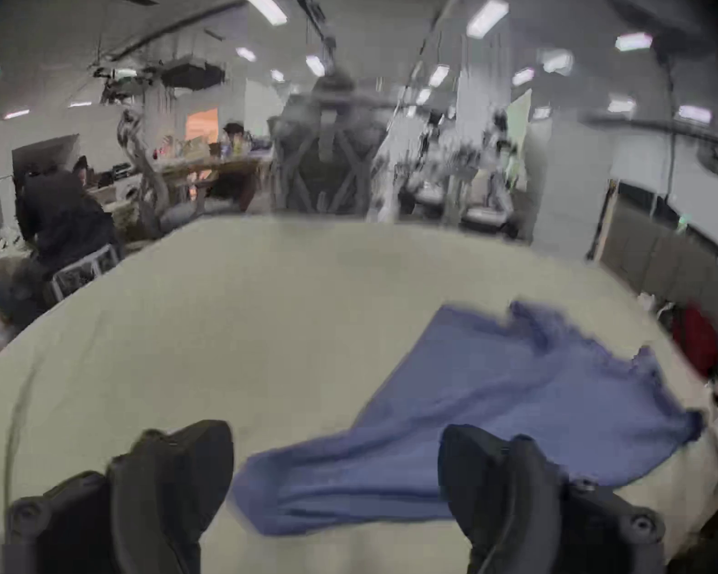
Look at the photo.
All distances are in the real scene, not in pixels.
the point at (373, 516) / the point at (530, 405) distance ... 23.4cm
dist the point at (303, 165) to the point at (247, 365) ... 102.8cm
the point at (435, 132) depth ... 318.6cm
